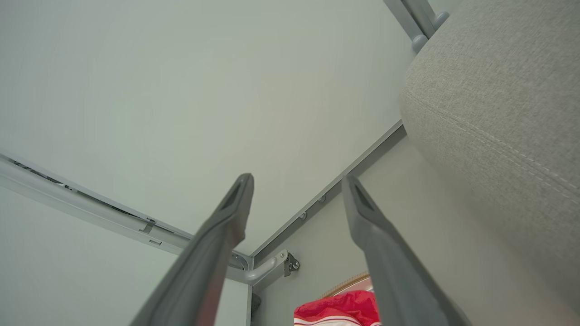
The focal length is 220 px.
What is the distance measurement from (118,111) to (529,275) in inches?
37.73

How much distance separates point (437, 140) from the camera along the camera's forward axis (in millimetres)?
286

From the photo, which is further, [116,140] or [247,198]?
[116,140]

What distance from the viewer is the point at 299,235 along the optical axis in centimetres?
90.4

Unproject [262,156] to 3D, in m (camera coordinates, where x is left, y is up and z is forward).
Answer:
(0.088, 0.018, 0.714)

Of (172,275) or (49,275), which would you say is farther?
(49,275)

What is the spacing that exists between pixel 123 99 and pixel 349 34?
2.007 ft

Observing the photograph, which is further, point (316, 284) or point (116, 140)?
point (316, 284)

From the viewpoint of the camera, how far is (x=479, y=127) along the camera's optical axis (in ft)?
0.712

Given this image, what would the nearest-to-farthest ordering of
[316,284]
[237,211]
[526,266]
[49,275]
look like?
[237,211]
[526,266]
[49,275]
[316,284]

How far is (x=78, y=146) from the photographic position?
24.40 inches

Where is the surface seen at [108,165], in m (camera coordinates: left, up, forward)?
(0.560, -0.009, 0.668)

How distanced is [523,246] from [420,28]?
0.568 metres

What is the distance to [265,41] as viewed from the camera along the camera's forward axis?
545 millimetres

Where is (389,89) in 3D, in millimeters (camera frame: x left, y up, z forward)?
(-287, 210, 635)

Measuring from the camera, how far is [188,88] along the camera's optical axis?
581 mm

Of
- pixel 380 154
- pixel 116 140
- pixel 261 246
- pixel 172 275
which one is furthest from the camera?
pixel 261 246

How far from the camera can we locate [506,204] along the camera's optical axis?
0.661ft

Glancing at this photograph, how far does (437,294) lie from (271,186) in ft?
2.398

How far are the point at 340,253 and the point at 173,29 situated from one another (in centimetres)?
76.0

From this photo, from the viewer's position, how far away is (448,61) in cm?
27.1

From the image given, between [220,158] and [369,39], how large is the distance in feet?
1.773

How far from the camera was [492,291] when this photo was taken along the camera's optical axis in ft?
1.239
